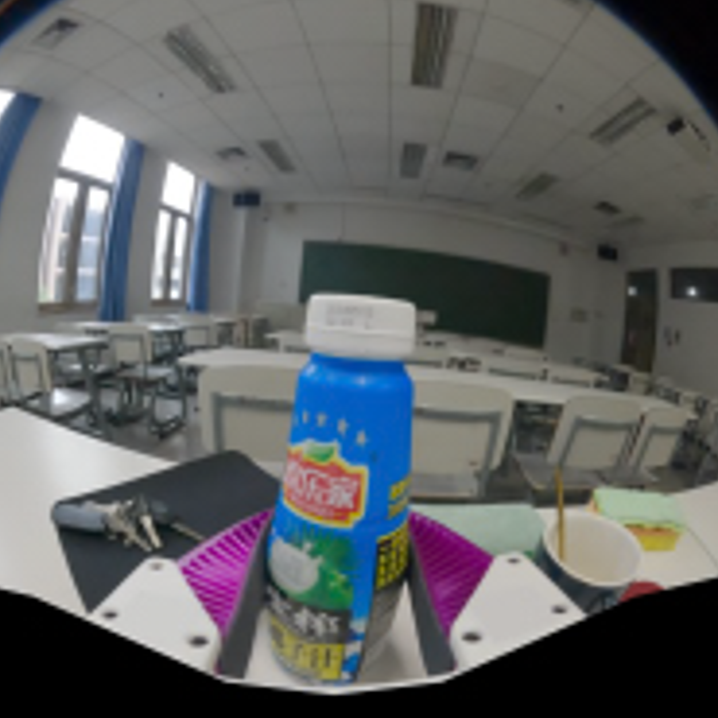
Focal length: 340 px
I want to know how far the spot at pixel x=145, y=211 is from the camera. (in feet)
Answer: About 12 ft from the camera.
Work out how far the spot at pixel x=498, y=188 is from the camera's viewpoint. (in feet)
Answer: Estimated at 15 ft.
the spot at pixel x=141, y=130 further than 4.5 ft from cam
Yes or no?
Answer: Yes
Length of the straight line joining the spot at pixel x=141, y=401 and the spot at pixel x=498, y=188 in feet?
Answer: Straight line: 18 ft.
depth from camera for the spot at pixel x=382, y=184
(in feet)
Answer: I'd say 17 ft.
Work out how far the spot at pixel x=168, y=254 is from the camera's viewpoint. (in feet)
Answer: Maybe 15 ft.
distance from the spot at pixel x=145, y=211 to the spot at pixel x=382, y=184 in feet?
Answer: They're about 12 ft apart.
